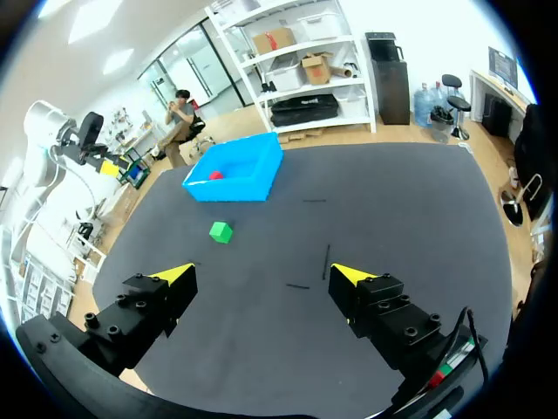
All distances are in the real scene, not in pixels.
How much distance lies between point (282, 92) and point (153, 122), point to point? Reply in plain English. It's about 12 ft.
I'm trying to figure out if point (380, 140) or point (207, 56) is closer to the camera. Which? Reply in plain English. Should be point (380, 140).
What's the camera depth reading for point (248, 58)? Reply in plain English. Looks like 4 ft.
